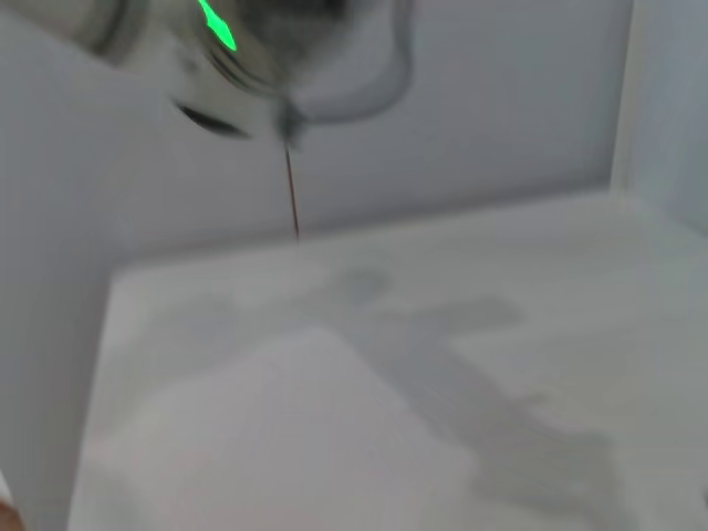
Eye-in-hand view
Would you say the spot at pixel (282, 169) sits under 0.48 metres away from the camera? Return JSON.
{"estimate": false}

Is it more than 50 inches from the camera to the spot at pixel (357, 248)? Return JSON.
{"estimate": false}

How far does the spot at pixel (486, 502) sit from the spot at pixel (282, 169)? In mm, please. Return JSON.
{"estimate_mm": 424}

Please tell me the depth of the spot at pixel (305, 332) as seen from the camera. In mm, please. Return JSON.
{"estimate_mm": 567}

